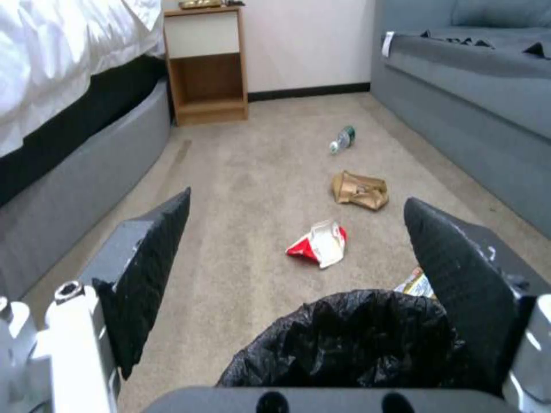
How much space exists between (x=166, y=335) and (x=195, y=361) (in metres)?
0.086

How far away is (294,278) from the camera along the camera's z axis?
671mm

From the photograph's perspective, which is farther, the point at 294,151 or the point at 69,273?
the point at 294,151

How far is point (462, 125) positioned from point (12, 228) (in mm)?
1305

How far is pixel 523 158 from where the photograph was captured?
0.735m

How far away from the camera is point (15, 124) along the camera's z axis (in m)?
0.542

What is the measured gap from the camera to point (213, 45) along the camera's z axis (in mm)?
1429

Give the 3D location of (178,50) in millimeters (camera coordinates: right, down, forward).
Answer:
(-493, -595, 1420)

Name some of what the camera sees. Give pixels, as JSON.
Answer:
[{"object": "liner", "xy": [356, 338]}]

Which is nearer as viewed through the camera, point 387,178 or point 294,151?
point 387,178

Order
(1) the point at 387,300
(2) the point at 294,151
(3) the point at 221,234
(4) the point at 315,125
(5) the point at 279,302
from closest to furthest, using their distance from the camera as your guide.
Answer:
(1) the point at 387,300
(5) the point at 279,302
(3) the point at 221,234
(2) the point at 294,151
(4) the point at 315,125

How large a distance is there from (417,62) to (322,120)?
485 mm

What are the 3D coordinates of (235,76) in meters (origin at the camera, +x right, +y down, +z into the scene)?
(-0.242, -0.597, 1.724)

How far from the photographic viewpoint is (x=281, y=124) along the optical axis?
4.898 feet

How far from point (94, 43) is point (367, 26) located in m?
1.529

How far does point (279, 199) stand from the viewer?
929mm

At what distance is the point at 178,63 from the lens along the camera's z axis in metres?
1.584

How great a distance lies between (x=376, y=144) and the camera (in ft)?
4.035
